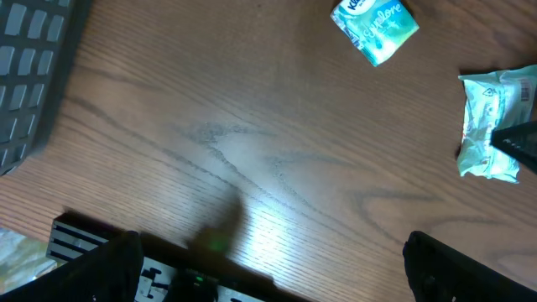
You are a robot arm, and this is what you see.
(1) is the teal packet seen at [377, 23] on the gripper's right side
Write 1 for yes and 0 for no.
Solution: 1
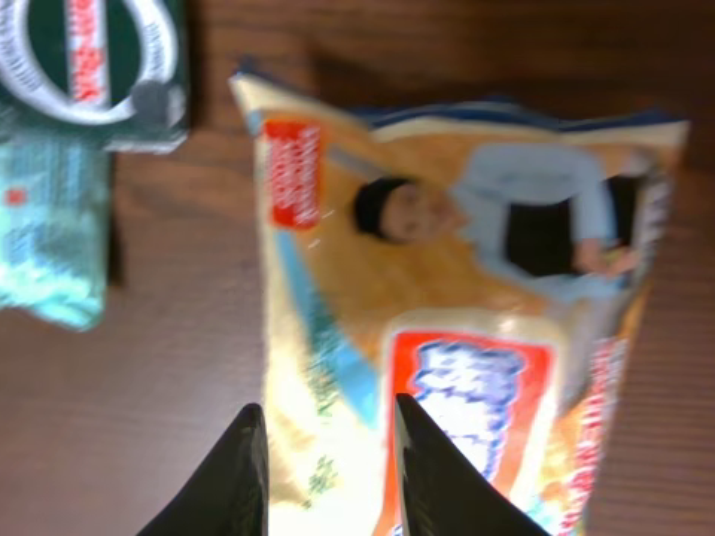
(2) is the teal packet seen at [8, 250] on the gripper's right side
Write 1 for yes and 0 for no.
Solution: 0
